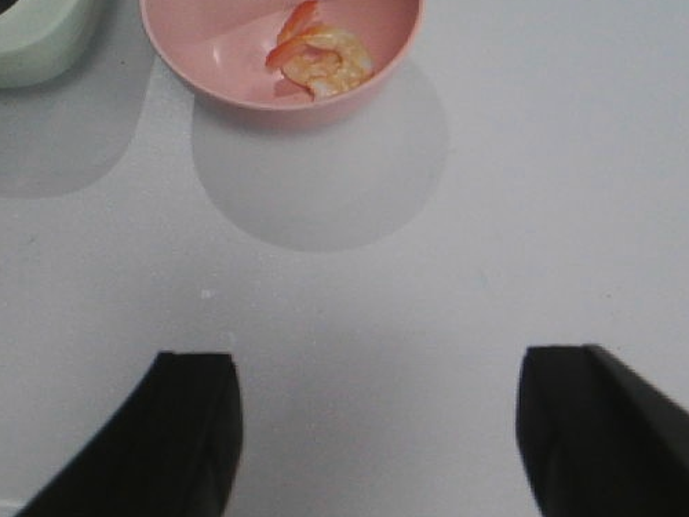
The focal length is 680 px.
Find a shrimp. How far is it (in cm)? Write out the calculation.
Location: (323, 57)
Edge pixels: (304, 86), (341, 29)
Apparent span = sqrt((341 - 304)^2 + (86 - 29)^2) = 68 px
Physical span: about 3.6 cm
Depth = focal length * physical span / apparent span = 680 * 3.6 / 68 = 36.0 cm
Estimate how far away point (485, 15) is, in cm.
39.5
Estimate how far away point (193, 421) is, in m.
0.090
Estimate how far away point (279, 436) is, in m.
0.302
